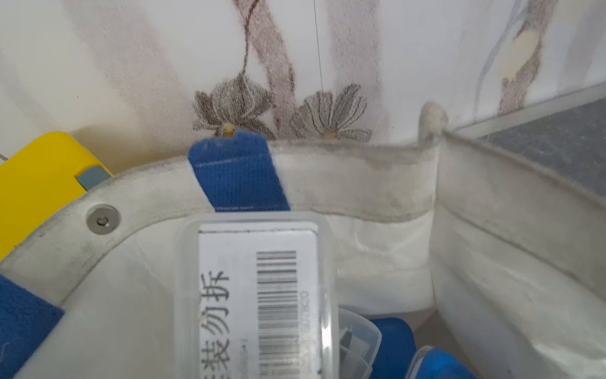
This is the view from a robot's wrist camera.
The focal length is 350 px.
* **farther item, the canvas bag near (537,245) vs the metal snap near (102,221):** the metal snap
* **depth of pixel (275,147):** 13 centimetres
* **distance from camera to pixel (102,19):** 25 centimetres
